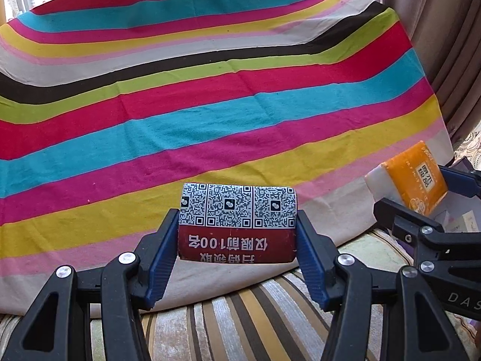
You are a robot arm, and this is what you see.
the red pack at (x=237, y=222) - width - 3.8 cm
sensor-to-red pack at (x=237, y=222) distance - 10.4 cm
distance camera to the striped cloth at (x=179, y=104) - 30.6 cm
